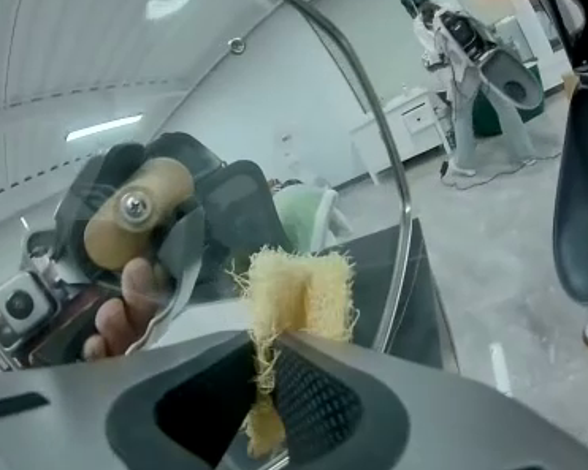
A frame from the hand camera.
Of the surface at (x=452, y=304) and the surface at (x=287, y=98), the shallower in depth is the surface at (x=452, y=304).
The camera is separated from the surface at (x=152, y=223) by 0.3 feet.
Of the two, the surface at (x=181, y=27) and the surface at (x=236, y=121), the farther is the surface at (x=236, y=121).
Measured point to point, the surface at (x=452, y=304) and the surface at (x=287, y=98) are 10.5 feet apart.
From where the picture was taken, the surface at (x=485, y=249) is about 3.7 feet away.
Measured from the camera, the surface at (x=173, y=75) is 9.4 feet away.
